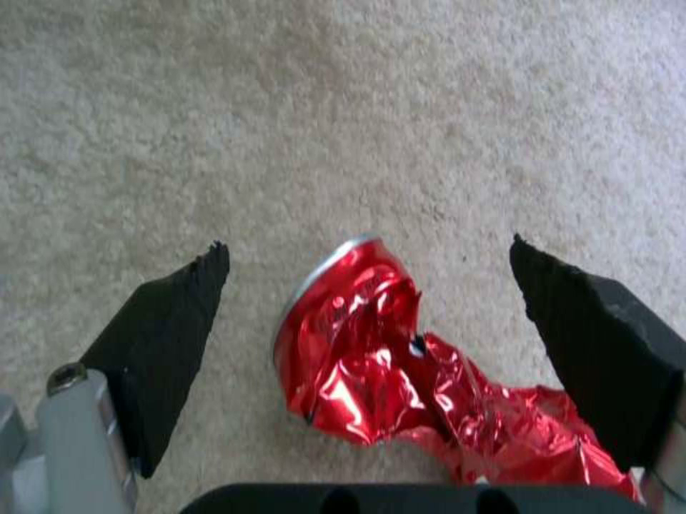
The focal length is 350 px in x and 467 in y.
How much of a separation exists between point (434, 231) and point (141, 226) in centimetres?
14.6

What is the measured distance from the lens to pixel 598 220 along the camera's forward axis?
249 millimetres

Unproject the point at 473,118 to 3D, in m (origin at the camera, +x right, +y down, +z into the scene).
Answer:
(0.089, -0.073, 0.244)

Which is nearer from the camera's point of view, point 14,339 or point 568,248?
point 14,339

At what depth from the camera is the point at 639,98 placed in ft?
1.090

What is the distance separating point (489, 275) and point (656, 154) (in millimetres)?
232

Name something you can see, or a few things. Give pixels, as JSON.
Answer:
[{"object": "crushed red can", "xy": [356, 343]}]

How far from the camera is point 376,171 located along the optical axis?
19.8 centimetres

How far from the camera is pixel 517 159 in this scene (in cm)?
24.4

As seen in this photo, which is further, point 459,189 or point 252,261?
point 459,189

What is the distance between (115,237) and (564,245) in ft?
0.833

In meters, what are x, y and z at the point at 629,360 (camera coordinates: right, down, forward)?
(0.063, 0.017, 0.077)

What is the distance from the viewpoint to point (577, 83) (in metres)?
0.307

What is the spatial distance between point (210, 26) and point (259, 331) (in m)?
0.136

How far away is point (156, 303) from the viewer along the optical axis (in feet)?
0.269

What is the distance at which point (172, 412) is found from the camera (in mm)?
82

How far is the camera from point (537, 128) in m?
0.265

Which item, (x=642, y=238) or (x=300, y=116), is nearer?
(x=300, y=116)
